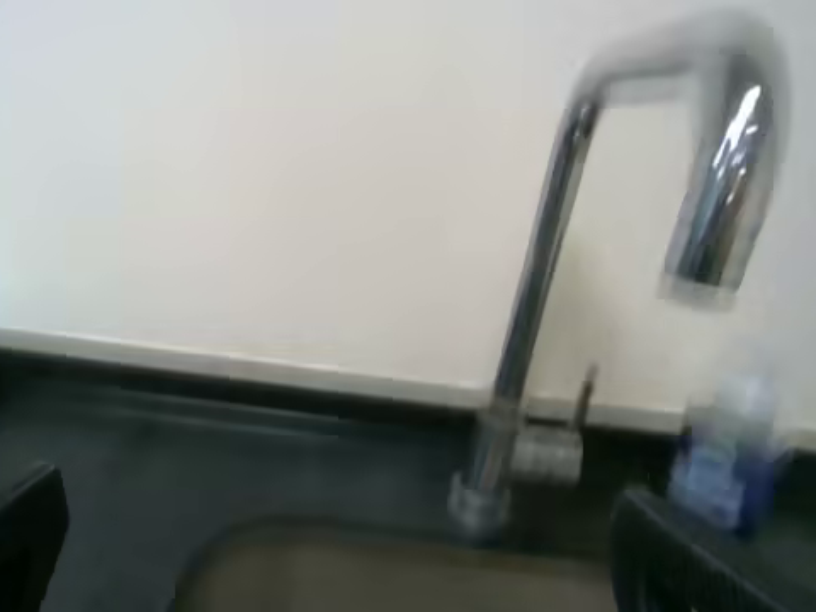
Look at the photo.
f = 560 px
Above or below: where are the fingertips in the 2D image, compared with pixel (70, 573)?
Above.
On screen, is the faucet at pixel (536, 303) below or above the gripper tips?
Above.
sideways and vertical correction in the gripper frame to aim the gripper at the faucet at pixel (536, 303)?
14.0 cm to the right / 11.3 cm down.
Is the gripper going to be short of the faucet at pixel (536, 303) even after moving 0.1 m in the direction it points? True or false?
True.
